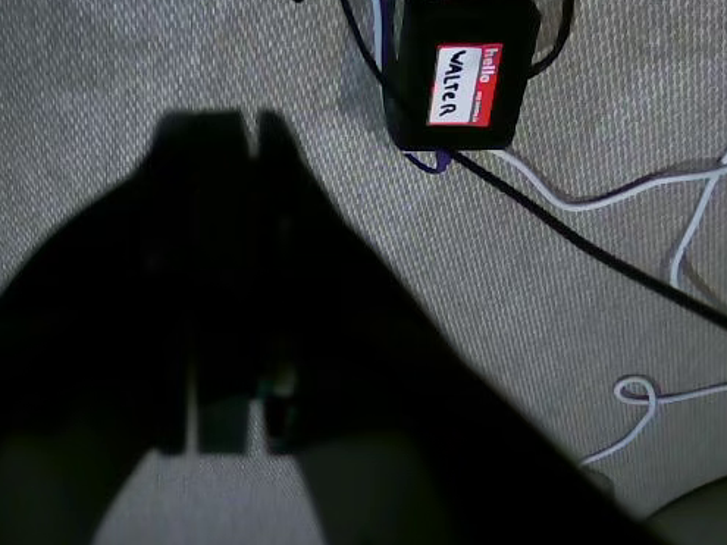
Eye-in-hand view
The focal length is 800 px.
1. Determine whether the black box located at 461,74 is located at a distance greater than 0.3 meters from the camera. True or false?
True
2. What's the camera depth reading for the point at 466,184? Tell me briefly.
Depth: 0.796 meters.
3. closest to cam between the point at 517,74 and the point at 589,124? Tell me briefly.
The point at 517,74 is closer to the camera.
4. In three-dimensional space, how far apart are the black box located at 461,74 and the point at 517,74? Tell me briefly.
The distance is about 0.040 meters.
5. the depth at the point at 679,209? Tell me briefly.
The point at 679,209 sits about 0.842 meters away.
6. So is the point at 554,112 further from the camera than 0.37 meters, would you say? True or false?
True
